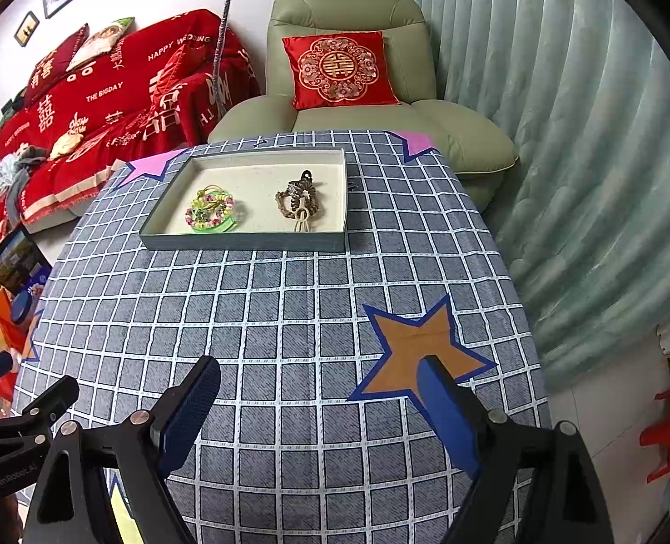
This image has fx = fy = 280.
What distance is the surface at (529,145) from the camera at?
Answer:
Depth: 67.1 centimeters.
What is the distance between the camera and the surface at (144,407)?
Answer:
I'd estimate 22.0 centimeters.
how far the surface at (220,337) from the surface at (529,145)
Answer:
~97.6 centimeters
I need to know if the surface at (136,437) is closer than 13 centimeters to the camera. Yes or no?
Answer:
yes
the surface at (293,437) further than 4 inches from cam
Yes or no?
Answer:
yes
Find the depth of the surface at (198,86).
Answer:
That's 75.1 centimeters.
